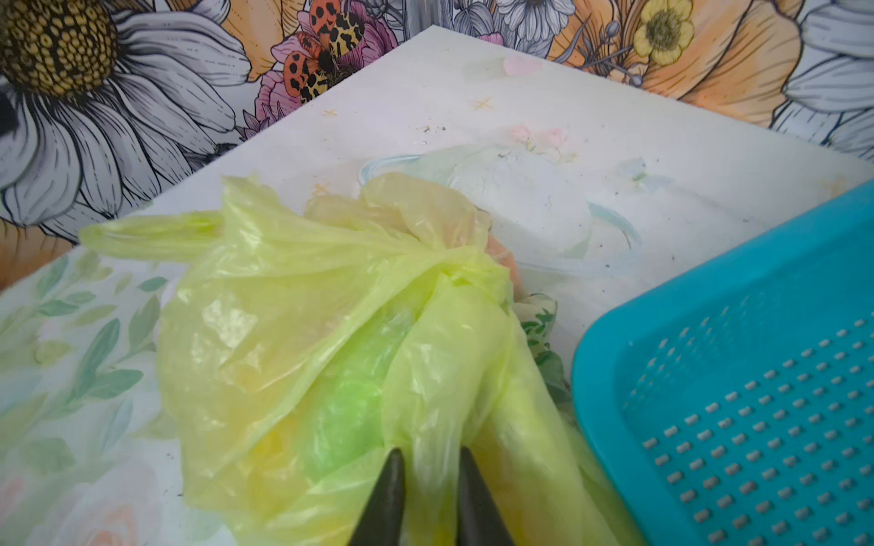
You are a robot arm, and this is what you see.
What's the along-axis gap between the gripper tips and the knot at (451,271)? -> 38 millimeters
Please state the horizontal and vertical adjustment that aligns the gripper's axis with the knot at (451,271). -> 10 millimeters to the right; 44 millimeters up
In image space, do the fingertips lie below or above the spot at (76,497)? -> above
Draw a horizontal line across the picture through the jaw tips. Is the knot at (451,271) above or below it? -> above
